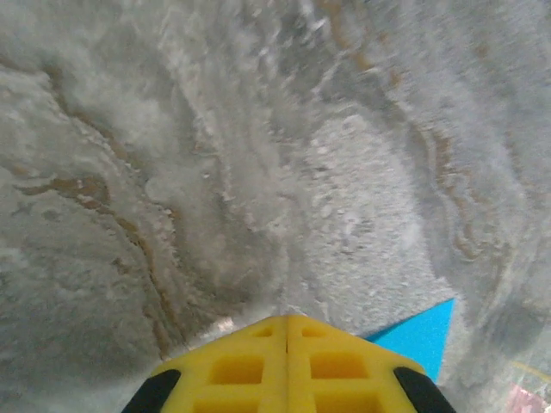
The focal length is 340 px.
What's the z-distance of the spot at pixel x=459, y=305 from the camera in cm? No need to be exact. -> 17
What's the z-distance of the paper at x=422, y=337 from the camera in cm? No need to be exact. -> 16
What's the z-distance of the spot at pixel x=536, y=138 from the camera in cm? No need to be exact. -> 17
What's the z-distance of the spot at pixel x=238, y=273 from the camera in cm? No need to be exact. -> 9
